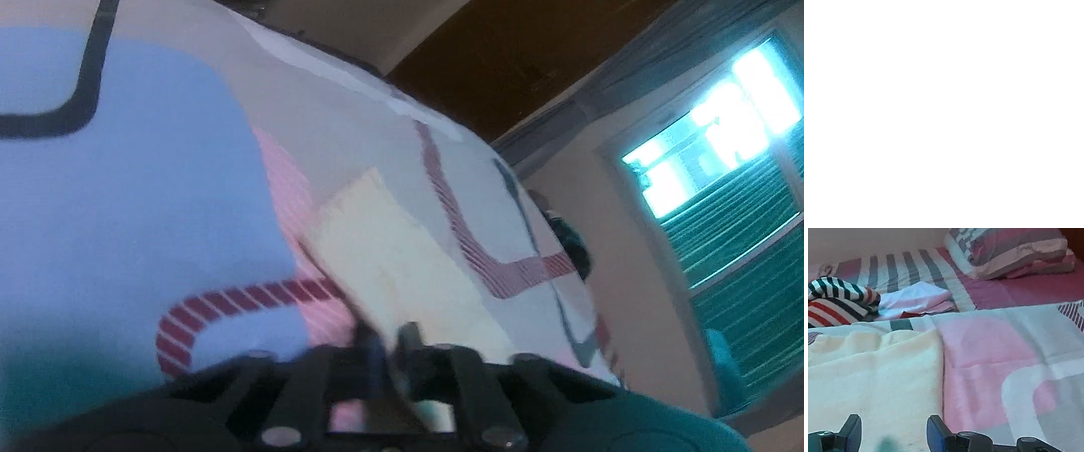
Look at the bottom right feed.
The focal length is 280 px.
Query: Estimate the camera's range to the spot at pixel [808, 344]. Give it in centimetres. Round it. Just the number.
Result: 31
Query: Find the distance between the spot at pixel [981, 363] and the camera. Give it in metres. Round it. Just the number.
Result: 0.27
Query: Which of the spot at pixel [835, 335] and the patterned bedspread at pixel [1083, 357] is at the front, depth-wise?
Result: patterned bedspread at pixel [1083, 357]
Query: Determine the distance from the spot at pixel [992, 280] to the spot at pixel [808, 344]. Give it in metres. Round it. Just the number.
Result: 1.00
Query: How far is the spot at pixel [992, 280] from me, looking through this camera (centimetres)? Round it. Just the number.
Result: 120
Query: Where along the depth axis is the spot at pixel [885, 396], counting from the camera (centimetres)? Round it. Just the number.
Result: 23
